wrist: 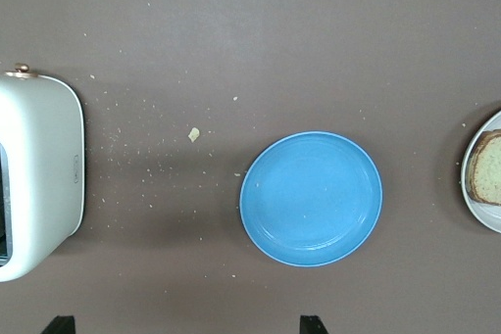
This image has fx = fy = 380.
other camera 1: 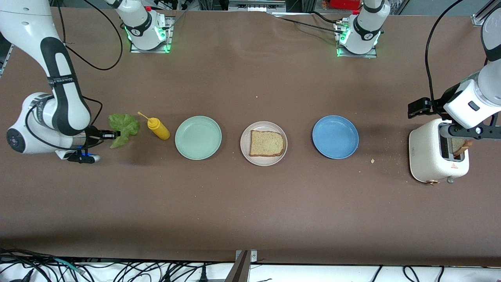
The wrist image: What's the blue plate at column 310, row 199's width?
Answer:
7.8 inches
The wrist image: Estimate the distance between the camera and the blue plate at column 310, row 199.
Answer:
21.5 inches
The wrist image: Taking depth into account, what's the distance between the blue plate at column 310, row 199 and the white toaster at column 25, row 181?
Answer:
14.6 inches
